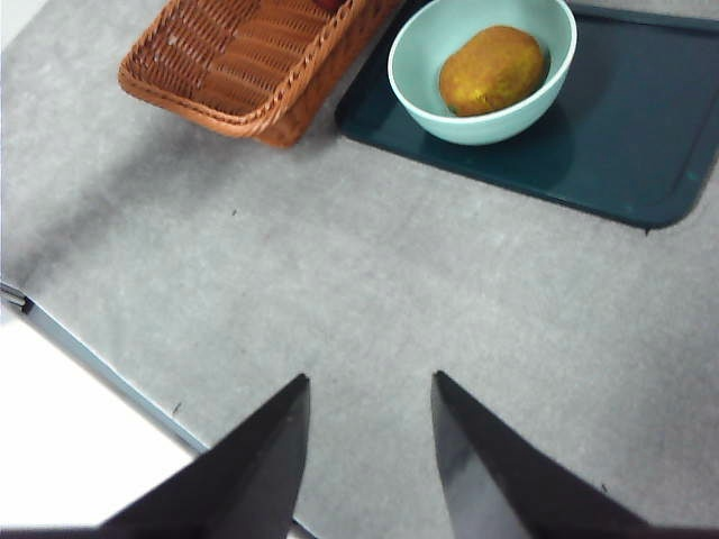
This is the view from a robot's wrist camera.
**Distance of the spot at pixel (253, 231) from the lens?**
about 40.4 centimetres

**Distance of the spot at pixel (693, 231) from the lens?**
about 30.0 centimetres

**Distance of the spot at pixel (337, 80) from the lens?**
about 43.7 centimetres

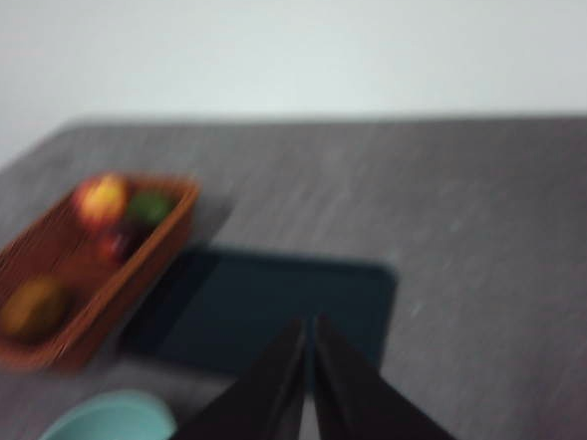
**Distance of the spot at pixel (502, 298) from the lens?**
about 43.0 centimetres

**Distance of the spot at pixel (456, 89) from the lens?**
about 68.5 centimetres

**Distance of the yellow-brown fruit near (30, 306) from the lens?**
about 47.9 centimetres

